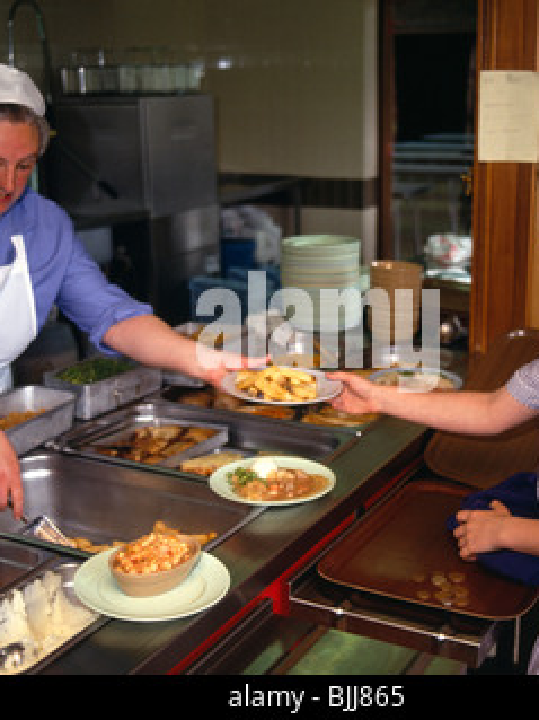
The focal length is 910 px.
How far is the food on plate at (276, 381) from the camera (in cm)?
227.7
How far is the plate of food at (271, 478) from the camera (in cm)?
205.9
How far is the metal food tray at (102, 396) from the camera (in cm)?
255.5
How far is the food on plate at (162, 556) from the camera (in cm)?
157.2
